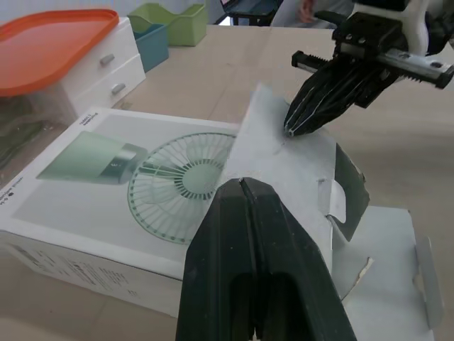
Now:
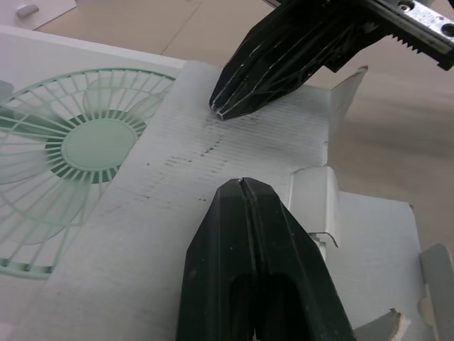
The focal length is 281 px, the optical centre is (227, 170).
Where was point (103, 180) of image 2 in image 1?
[208, 197]
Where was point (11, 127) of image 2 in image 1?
[154, 173]
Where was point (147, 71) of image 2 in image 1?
[219, 133]
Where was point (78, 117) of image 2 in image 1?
[187, 165]
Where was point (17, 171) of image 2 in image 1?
[164, 196]
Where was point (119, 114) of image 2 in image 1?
[209, 161]
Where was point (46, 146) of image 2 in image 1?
[174, 182]
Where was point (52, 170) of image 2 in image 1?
[181, 194]
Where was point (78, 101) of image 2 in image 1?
[184, 155]
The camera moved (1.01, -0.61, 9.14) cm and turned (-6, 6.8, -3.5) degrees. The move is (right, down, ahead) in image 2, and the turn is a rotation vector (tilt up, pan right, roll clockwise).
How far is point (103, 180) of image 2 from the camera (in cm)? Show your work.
Same point in image 1: (208, 197)
Lens distortion: small
Without the rotation = (208, 197) rotated by (6, -6.8, 3.5) degrees = (173, 165)
Shift in x = 173 − 103 = 70 px
Pixels from centre = 173 − 227 = -54 px
Depth = (focal length × move right − pixels from centre × move ahead) ÷ shift = (281 × 1.01 − (-54) × 9.14) ÷ 70 = (283.81 − (-493.56)) ÷ 70 = 777.37 ÷ 70 = 11.1 cm
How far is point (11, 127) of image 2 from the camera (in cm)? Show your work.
Same point in image 1: (154, 173)
Lens distortion: small
Without the rotation = (154, 173) rotated by (6, -6.8, 3.5) degrees = (117, 137)
Shift in x = 117 − 11 = 106 px
Pixels from centre = 117 − 227 = -110 px
Depth = (focal length × move right − pixels from centre × move ahead) ÷ shift = (281 × 1.01 − (-110) × 9.14) ÷ 106 = (283.81 − (-1005.4)) ÷ 106 = 1289.21 ÷ 106 = 12.2 cm
